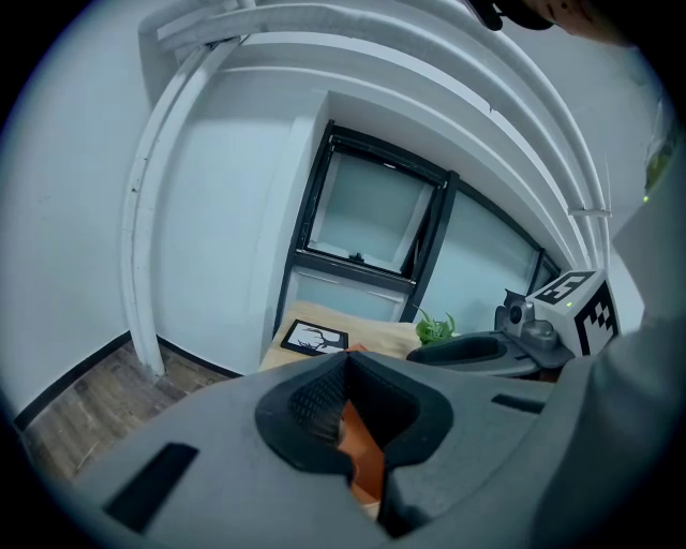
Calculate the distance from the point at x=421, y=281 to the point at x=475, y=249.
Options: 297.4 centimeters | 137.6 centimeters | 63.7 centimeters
63.7 centimeters
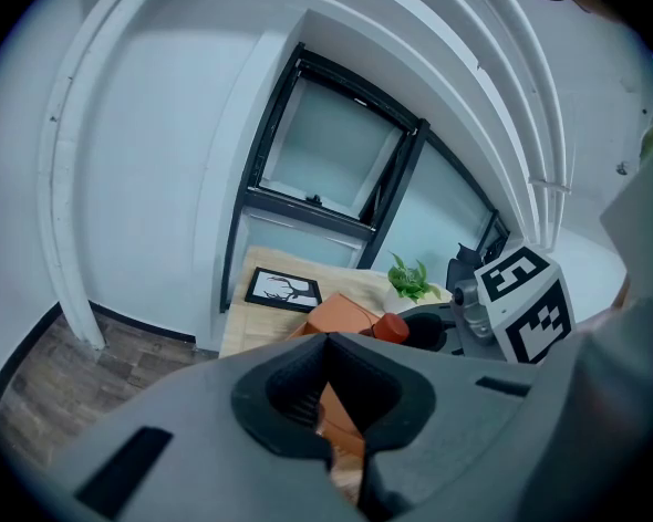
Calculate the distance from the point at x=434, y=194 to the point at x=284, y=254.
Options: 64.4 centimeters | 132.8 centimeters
132.8 centimeters
